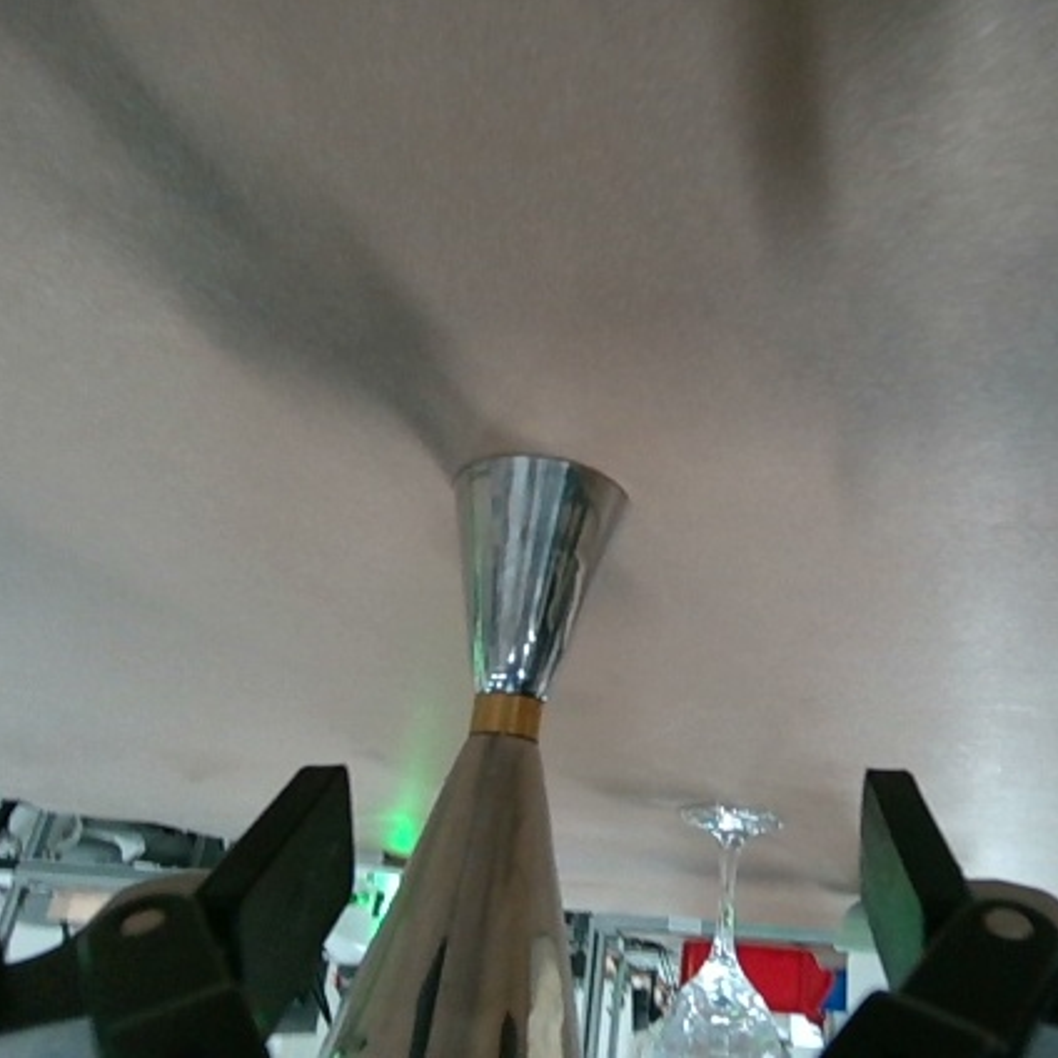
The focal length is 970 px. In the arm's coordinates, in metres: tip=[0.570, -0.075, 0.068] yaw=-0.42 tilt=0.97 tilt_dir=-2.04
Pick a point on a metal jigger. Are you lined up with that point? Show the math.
Metal jigger: pixel (462, 976)
Where the gripper would land if lowered straight down: (638, 449)
Error right in the image: about -0.022 m
Error up in the image: about -0.008 m
Image right, in the arm's axes = (cos(yaw), sin(yaw)) = (cos(-0.42), sin(-0.42)) = (0.913, -0.408)
Image up, in the arm's axes = (-sin(yaw), cos(yaw)) = (0.408, 0.913)
Move = error right * image right + error up * image up = -0.022 * (0.913, -0.408) + (-0.008) * (0.408, 0.913) = (-0.023, 0.002) m
New position = tip + move = (0.570, -0.075) + (-0.023, 0.002) = (0.547, -0.073) m
Length of the move = sqrt((-0.023)^2 + 0.002^2) = 0.023 m
Lined up (within 0.02 m)? 0.023 >= 0.02, so no
